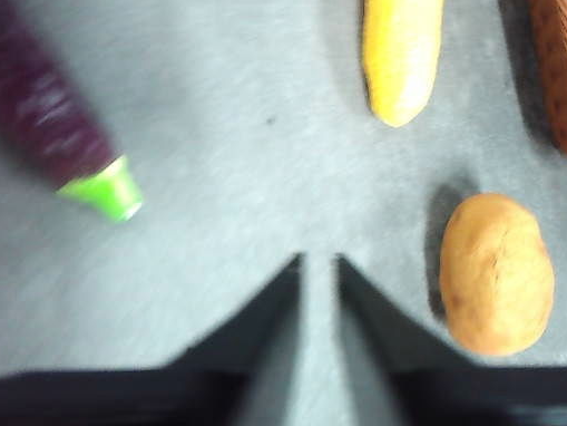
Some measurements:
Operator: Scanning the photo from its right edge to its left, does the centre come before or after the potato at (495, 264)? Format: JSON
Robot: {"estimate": "after"}
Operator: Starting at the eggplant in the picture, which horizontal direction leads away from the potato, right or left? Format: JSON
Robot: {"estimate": "left"}
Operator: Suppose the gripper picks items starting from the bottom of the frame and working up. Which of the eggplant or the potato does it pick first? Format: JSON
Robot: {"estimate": "the potato"}
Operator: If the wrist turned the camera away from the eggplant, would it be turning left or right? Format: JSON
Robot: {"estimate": "right"}
